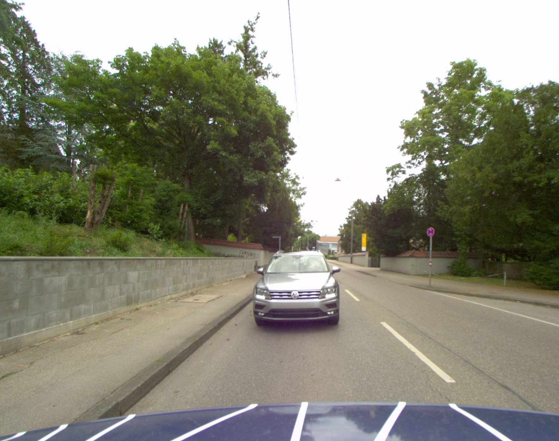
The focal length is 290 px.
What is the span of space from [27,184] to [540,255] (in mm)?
20170

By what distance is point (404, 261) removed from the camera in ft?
77.3

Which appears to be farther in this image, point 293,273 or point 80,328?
point 293,273

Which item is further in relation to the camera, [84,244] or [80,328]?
[84,244]

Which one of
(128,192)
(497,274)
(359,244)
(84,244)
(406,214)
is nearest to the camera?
(84,244)

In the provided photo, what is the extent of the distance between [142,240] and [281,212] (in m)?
15.7

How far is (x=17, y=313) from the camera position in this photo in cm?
412

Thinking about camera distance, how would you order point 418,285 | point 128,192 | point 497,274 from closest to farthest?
1. point 128,192
2. point 418,285
3. point 497,274

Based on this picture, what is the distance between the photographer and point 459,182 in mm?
14044

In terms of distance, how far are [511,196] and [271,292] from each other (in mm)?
16655

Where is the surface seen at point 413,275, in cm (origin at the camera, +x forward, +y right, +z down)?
(2198, 1086, 438)

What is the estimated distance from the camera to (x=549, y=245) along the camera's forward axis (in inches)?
496

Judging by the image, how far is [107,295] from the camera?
5.88 m

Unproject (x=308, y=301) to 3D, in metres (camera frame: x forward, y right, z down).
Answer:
(5.39, 0.58, 1.57)

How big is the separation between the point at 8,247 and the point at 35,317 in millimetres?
2326

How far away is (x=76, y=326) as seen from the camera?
5090mm

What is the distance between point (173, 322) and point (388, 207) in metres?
21.3

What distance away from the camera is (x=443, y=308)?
8.35m

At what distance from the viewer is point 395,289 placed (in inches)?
534

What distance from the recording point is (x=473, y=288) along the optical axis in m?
13.7

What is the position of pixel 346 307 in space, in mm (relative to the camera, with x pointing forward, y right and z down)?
(8469, 2104, 2671)

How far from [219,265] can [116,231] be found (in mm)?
4266

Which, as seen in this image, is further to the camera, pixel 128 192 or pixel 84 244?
pixel 128 192
